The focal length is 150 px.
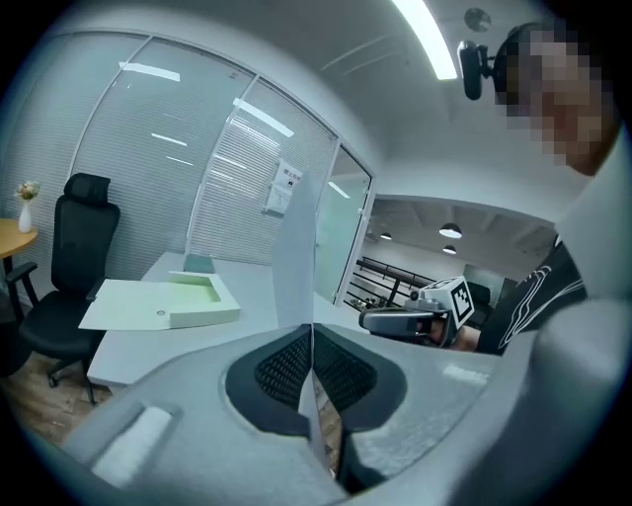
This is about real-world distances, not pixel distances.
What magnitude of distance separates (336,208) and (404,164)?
1452 millimetres

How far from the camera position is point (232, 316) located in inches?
18.40

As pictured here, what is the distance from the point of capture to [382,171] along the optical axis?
7.279ft

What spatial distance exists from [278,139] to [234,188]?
0.603 meters

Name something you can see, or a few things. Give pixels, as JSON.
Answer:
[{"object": "paper", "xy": [294, 258]}]

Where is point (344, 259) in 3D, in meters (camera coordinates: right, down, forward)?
(0.428, 0.119, 2.159)

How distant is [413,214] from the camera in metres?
3.870

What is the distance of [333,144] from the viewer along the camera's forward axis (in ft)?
4.992

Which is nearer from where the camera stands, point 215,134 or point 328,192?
point 215,134

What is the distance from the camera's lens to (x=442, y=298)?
0.604 feet

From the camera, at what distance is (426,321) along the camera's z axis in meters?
0.175

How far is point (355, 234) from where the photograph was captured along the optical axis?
2.205 m

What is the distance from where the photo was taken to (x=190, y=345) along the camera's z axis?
29.7 centimetres

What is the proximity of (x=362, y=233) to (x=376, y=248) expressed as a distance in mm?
4202

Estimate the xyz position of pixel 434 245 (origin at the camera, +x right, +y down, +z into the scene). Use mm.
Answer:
(4137, -199, 4386)

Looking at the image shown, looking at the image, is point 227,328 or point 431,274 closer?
point 227,328

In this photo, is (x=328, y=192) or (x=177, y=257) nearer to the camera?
(x=177, y=257)

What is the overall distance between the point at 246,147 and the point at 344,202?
51.86 inches
